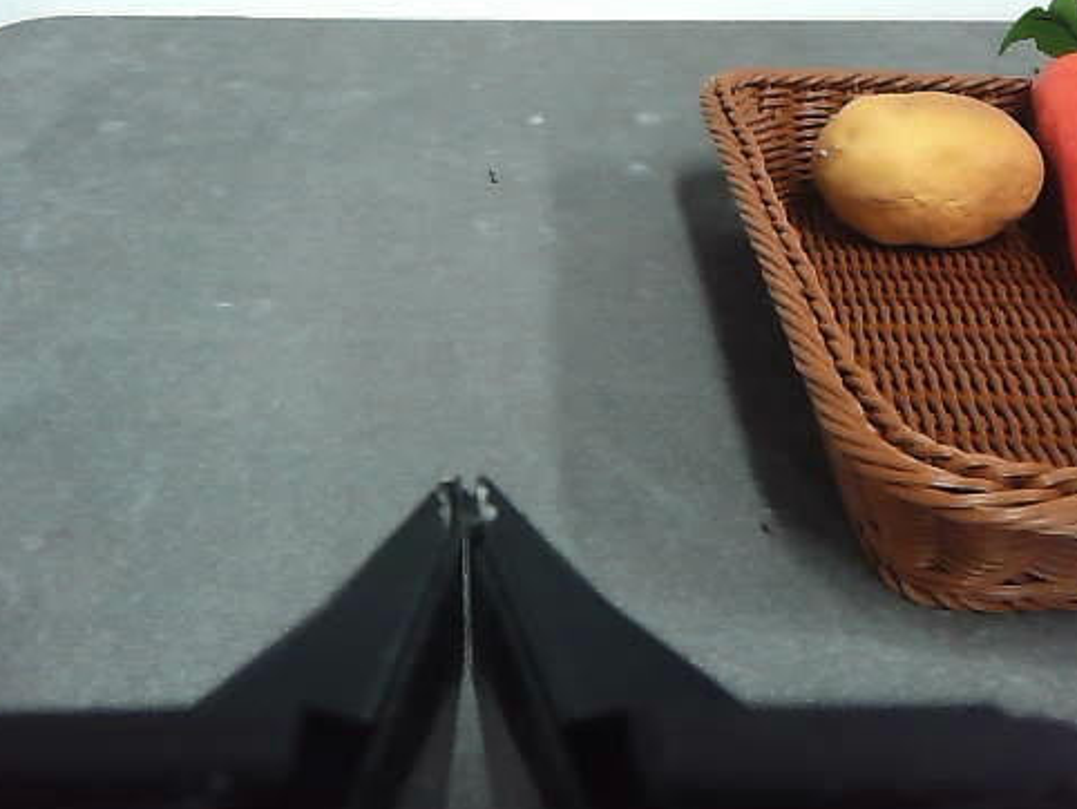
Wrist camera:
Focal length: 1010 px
gripper opening for the rounded orange-yellow fruit at (923, 170):
6.1 centimeters
the rounded orange-yellow fruit at (923, 170) len:
8.7 centimeters
